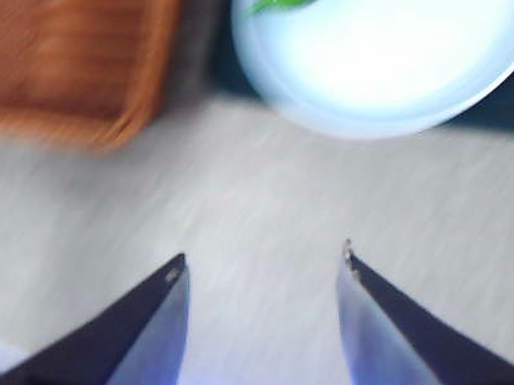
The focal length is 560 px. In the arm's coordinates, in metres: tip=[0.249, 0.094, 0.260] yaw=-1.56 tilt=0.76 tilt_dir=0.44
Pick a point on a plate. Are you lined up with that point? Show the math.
Plate: at (409, 42)
Spot straight below the gripper: (413, 325)
Offset right in the image ≈ 0.012 m
Offset up in the image ≈ 0.181 m
Image right, in the arm's axes = (cos(yaw), sin(yaw)) = (cos(-1.56), sin(-1.56)) = (0.011, -1.000)
Image up, in the arm's axes = (-sin(yaw), cos(yaw)) = (1.000, 0.011)
Move = offset right × image right + offset up × image up = 0.012 × (0.011, -1.000) + 0.181 × (1.000, 0.011) = (0.181, -0.010) m
New position = tip + move = (0.249, 0.094) + (0.181, -0.010) = (0.430, 0.084) m
Distance to move = √(0.181² + (-0.010)²) = 0.181 m
Lined up (within 0.02 m)? 0.181 ≥ 0.02, so no
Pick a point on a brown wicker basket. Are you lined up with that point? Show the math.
Brown wicker basket: at (67, 48)
Spot straight below the gripper: (413, 325)
Offset right in the image ≈ -0.267 m
Offset up in the image ≈ 0.225 m
Image right, in the arm's axes = (cos(yaw), sin(yaw)) = (cos(-1.56), sin(-1.56)) = (0.011, -1.000)
Image up, in the arm's axes = (-sin(yaw), cos(yaw)) = (1.000, 0.011)
Move = offset right × image right + offset up × image up = -0.267 × (0.011, -1.000) + 0.225 × (1.000, 0.011) = (0.222, 0.269) m
New position = tip + move = (0.249, 0.094) + (0.222, 0.269) = (0.471, 0.363) m
Distance to move = √(0.222² + 0.269²) = 0.349 m
Lined up (within 0.02 m)? 0.349 ≥ 0.02, so no
